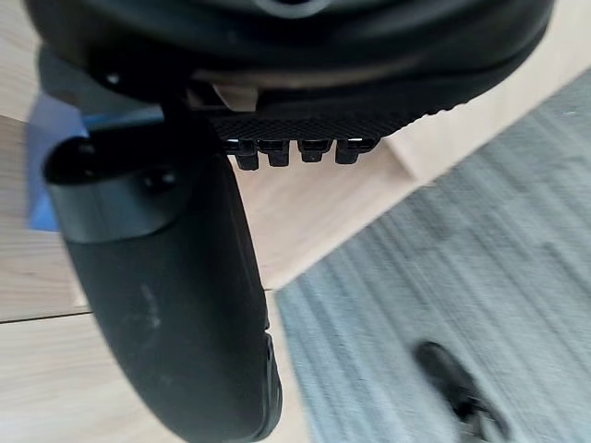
- Need depth of the spot at pixel (393, 260) from the camera.
- 23.1 inches.
- As seen in the photo, which lies farther from the camera: the spot at pixel (31, 398) or the spot at pixel (413, 217)?
- The spot at pixel (413, 217).
- What's the distance from my viewpoint to the spot at pixel (131, 403)?
- 14.0 inches.
- Which object lies further away from the lens, the spot at pixel (336, 314) or the spot at pixel (49, 402)?
- The spot at pixel (336, 314).
- Estimate the distance between the camera and the spot at pixel (390, 267).
- 23.2 inches.
- Estimate the true distance between the spot at pixel (413, 217) and the spot at pixel (336, 314).
- 10.8 inches.
